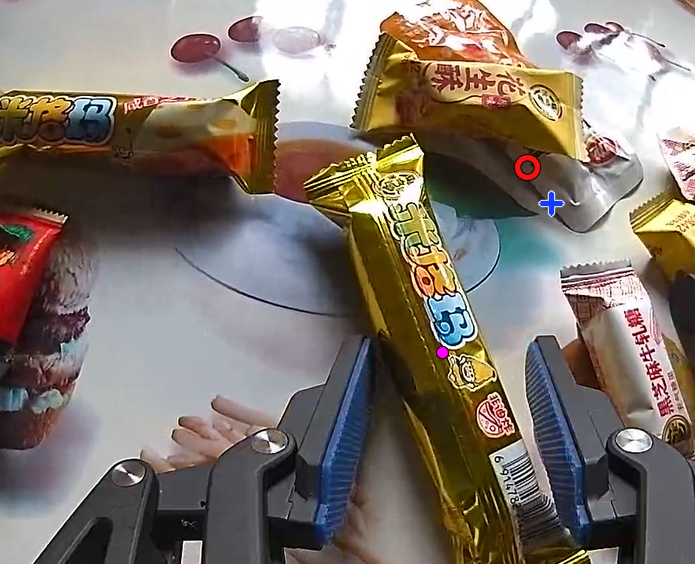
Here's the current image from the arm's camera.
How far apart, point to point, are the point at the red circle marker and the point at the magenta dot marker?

about 85 millimetres

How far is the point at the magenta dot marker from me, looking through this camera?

about 113 millimetres

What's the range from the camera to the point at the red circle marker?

about 160 millimetres

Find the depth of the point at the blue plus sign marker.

about 156 millimetres

